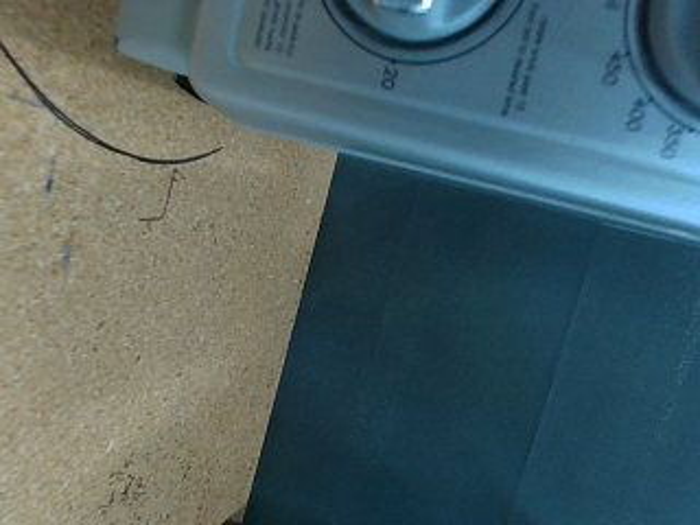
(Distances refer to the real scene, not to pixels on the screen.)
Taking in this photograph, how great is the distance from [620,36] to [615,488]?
0.408m

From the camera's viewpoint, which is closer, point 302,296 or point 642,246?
point 642,246

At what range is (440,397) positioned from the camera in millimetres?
492

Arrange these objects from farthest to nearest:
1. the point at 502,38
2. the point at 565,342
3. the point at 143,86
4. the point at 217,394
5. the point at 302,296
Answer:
the point at 302,296 > the point at 565,342 > the point at 217,394 > the point at 143,86 > the point at 502,38

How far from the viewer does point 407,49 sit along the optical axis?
132 mm

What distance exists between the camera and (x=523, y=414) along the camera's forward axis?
47.5 cm

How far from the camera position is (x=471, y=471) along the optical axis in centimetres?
49.0

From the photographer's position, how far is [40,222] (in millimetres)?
218

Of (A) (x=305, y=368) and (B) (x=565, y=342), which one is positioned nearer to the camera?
(B) (x=565, y=342)

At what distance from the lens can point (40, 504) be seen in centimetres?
26.3

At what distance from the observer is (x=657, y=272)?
0.443 meters

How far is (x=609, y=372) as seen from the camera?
17.92 inches

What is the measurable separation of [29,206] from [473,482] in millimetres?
379

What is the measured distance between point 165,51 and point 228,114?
0.029 m

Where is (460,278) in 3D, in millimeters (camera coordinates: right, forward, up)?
(72, 481, -14)

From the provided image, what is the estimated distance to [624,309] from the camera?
0.450 meters

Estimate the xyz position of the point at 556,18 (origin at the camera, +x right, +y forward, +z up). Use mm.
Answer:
(37, 128, 46)

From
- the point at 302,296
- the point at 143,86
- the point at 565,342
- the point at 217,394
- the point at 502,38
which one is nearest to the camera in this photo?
the point at 502,38

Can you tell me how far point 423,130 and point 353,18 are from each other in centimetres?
2.6

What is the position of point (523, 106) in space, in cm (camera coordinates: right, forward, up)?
(3.1, 12.9, 3.0)

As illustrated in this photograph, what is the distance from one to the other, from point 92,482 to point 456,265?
27.8cm

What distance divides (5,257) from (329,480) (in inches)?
14.58
